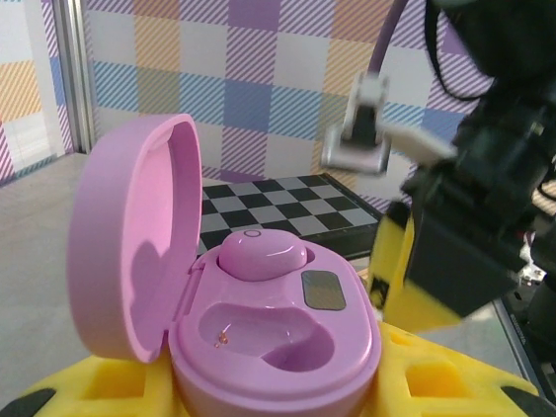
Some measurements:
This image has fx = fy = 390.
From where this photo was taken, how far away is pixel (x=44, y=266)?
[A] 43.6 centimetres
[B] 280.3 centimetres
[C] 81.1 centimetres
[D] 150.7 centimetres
A
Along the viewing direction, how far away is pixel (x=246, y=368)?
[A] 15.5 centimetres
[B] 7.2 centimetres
B
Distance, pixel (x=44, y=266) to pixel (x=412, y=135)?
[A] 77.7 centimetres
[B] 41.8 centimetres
B
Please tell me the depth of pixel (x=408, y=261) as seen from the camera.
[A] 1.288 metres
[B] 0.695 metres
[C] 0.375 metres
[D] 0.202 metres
D
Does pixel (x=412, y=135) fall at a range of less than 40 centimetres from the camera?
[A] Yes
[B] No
A
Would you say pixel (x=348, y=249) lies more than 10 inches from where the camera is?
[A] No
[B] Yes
B
